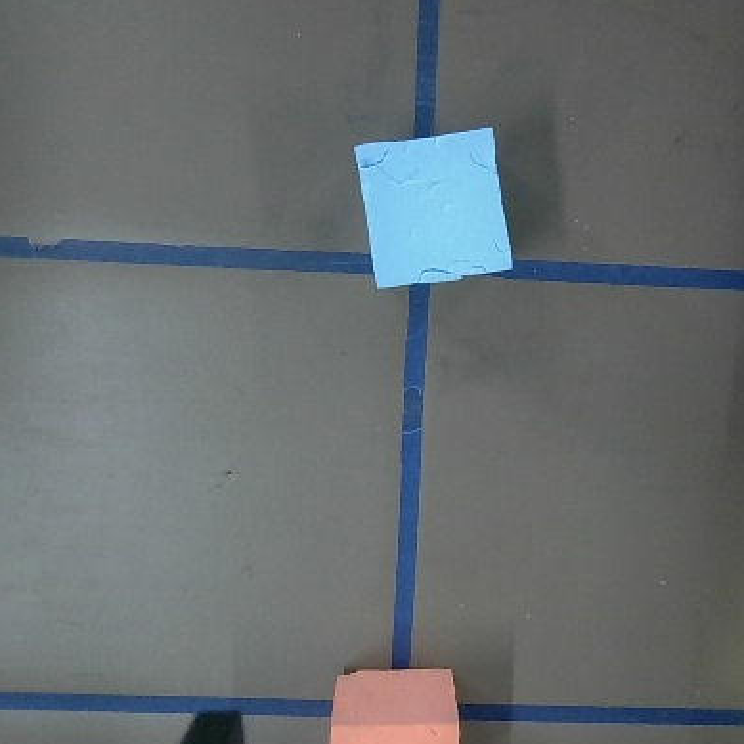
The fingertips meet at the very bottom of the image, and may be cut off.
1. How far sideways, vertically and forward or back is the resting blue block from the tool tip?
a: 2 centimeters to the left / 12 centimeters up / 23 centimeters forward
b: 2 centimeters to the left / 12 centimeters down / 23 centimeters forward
a
